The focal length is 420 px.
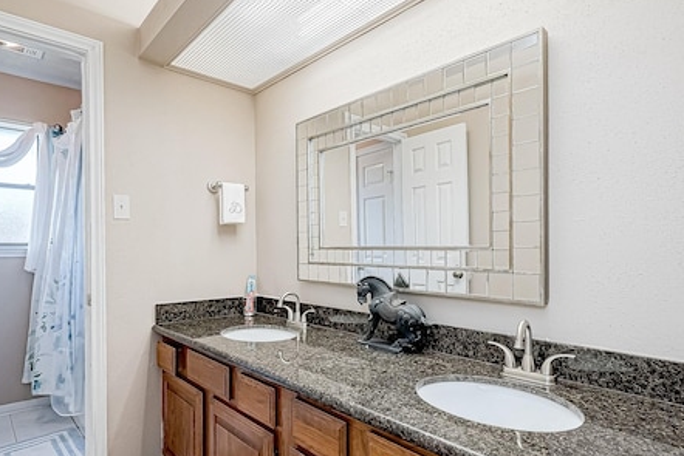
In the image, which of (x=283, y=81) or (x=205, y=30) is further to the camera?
(x=283, y=81)

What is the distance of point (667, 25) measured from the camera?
3.40 ft

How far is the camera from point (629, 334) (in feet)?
3.49

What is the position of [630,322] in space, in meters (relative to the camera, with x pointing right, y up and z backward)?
(0.75, -0.25, -1.06)

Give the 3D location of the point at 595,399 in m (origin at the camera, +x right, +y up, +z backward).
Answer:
(0.62, -0.42, -1.00)

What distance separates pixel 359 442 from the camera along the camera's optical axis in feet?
3.29

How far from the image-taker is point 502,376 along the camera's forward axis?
1192 mm

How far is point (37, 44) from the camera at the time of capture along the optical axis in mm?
1913

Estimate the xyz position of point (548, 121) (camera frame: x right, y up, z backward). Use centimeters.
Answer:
(61, 31, -125)

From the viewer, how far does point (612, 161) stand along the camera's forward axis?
1.11 metres

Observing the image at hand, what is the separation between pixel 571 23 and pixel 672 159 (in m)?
0.48

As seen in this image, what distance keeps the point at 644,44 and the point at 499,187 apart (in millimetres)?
509

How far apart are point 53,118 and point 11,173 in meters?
0.50

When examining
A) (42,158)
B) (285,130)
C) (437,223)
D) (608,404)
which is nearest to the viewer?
(608,404)

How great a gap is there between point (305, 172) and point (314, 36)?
620 mm

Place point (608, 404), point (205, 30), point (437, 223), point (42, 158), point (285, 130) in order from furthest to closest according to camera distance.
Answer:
point (42, 158) > point (285, 130) > point (205, 30) > point (437, 223) > point (608, 404)

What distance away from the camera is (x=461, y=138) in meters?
1.47

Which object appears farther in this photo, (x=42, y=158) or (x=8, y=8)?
(x=42, y=158)

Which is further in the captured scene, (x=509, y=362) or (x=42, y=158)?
(x=42, y=158)

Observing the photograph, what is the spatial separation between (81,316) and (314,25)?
2.36 meters

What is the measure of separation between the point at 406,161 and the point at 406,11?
1.91ft

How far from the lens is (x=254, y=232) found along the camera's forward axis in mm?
2512

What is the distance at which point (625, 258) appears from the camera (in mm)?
1081
